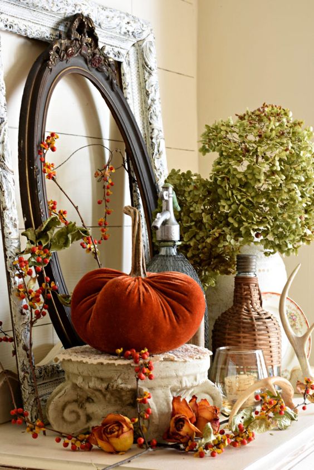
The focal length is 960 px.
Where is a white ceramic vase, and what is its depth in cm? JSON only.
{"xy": [226, 283], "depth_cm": 184.0}
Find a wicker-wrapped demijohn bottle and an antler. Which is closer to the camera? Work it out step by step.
Wicker-wrapped demijohn bottle: pixel (249, 318), depth ≈ 170.6 cm
Antler: pixel (267, 386), depth ≈ 147.7 cm
Compare the depths: 147.7 < 170.6
Answer: antler
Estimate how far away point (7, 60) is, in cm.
164.4
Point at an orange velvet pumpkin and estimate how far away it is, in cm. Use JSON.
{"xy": [137, 305], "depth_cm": 142.7}
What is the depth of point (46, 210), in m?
1.600
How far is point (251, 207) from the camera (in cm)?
176.2
